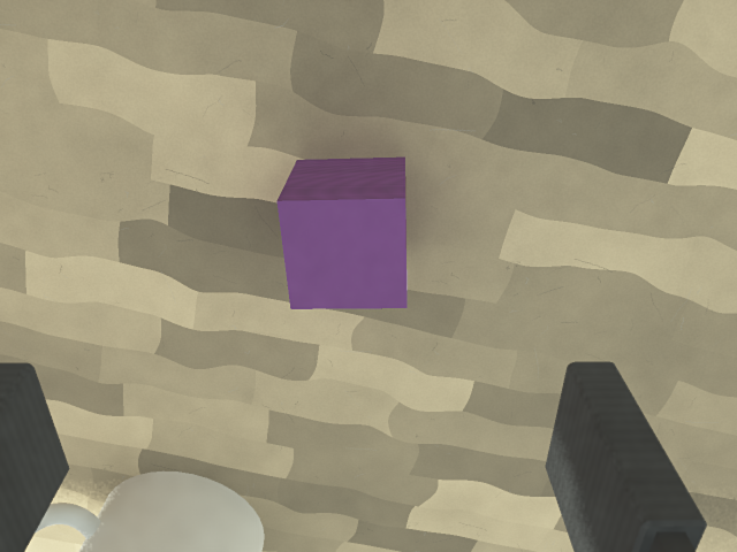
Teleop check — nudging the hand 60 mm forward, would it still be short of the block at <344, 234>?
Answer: yes
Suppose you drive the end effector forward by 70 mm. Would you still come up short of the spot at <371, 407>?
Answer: yes
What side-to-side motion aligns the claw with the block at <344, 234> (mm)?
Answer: 4 mm to the right
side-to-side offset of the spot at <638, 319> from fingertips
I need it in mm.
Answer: 128 mm to the right
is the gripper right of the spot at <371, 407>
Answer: no
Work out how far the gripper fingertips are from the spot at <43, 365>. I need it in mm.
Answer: around 232 mm
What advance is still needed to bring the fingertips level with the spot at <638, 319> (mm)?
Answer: around 132 mm
